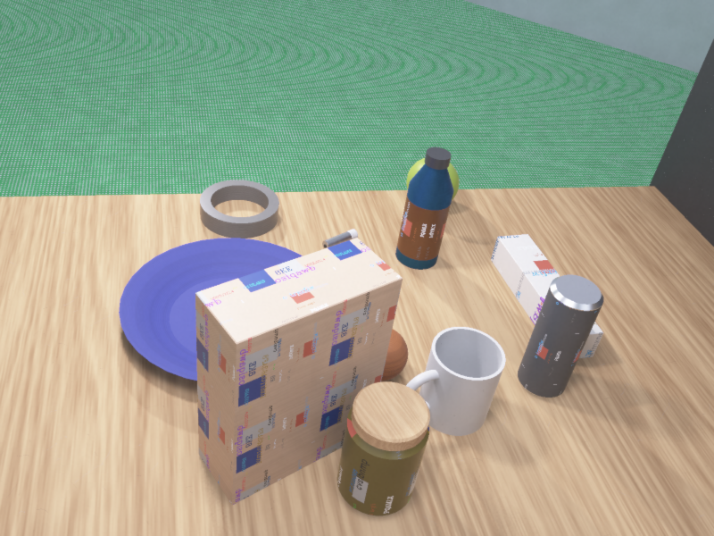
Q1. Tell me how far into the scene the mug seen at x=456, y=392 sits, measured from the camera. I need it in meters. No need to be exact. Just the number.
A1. 0.68

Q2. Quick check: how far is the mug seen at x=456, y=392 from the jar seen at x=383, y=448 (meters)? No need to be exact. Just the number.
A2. 0.13

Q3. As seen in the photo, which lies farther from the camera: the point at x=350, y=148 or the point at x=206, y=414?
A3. point at x=350, y=148

